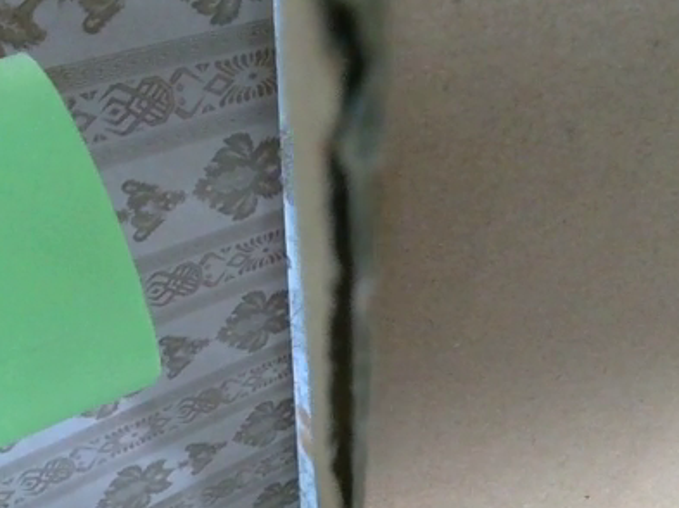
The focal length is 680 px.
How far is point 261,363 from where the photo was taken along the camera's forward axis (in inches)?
23.60

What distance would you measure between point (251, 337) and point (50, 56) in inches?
11.23

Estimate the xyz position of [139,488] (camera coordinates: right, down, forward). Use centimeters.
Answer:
(-18.3, 21.3, 59.6)

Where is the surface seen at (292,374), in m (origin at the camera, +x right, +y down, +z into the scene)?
(-0.044, 0.114, 0.630)

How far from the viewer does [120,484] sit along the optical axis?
1.899 ft

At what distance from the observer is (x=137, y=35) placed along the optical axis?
384 millimetres

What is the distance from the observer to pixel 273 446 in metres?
0.682

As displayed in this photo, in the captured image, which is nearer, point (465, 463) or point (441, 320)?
point (441, 320)

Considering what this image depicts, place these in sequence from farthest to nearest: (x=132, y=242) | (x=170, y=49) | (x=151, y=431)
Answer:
1. (x=151, y=431)
2. (x=132, y=242)
3. (x=170, y=49)

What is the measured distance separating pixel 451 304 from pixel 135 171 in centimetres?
34.5

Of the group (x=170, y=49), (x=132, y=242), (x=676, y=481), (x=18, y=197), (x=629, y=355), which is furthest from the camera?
(x=132, y=242)

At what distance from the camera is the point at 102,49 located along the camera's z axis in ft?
1.238

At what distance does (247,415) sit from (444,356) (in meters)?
0.529

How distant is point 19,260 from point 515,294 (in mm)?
91

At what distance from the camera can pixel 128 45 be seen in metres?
0.384

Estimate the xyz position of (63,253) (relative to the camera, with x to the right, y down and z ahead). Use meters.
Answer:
(-0.051, 0.000, 0.123)

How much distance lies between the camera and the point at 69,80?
14.78 inches

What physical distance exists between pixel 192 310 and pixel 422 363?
0.411 m

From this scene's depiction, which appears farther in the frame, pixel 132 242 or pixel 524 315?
pixel 132 242

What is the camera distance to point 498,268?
0.122 m

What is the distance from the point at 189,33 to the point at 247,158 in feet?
0.320

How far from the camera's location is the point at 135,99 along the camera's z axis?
0.403 metres

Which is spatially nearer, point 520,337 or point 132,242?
point 520,337
